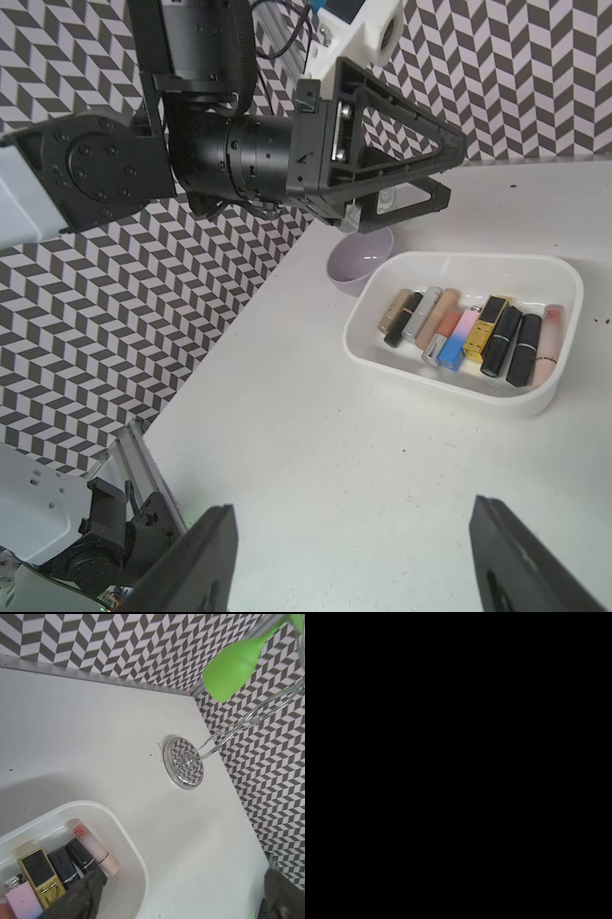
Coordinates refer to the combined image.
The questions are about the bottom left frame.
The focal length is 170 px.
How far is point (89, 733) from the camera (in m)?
0.338
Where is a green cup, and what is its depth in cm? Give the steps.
Location: (230, 674)
Endpoints: (232, 643), (255, 666)
Apparent span = √((255 − 232)² + (666 − 643)²) = 33 px
Real span ≈ 5.9 cm
Depth = focal length × real span ÷ apparent span = 170 × 5.9 ÷ 33 = 30.4 cm
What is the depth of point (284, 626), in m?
0.525
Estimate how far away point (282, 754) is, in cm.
62.2
